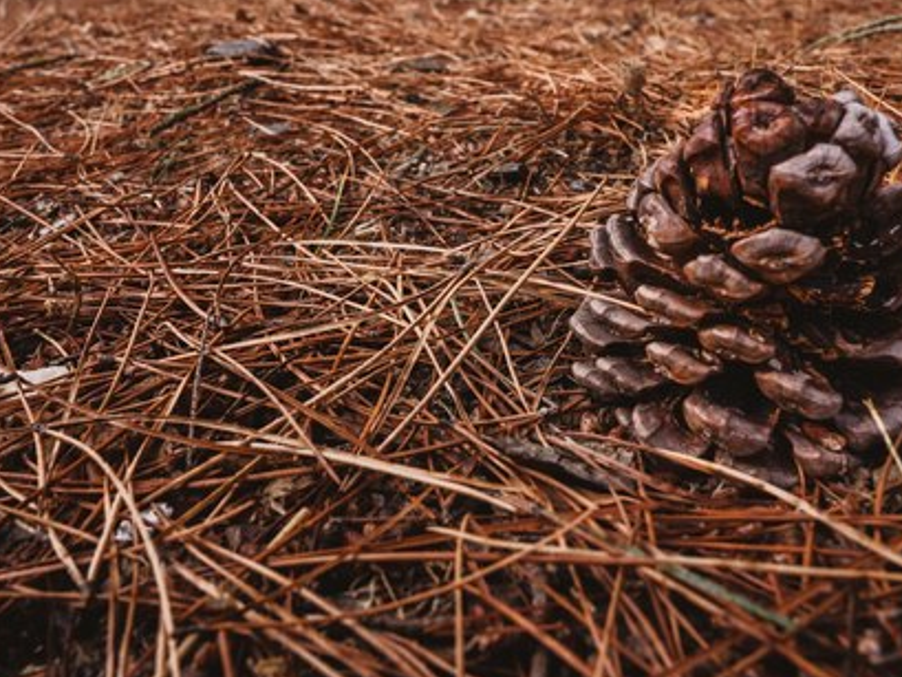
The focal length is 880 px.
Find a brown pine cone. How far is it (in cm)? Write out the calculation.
Pixel: (768, 287)
Edges: (698, 455), (843, 93)
Size in the image = sqrt((843 - 698)**2 + (455 - 93)**2) = 390 px
True size ~ 9.5 cm
Distance from the camera = focal length * true size / size in the image = 880 * 9.5 / 390 = 21.4 cm
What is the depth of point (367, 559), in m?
0.203
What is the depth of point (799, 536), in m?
0.203
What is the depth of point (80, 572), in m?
0.204
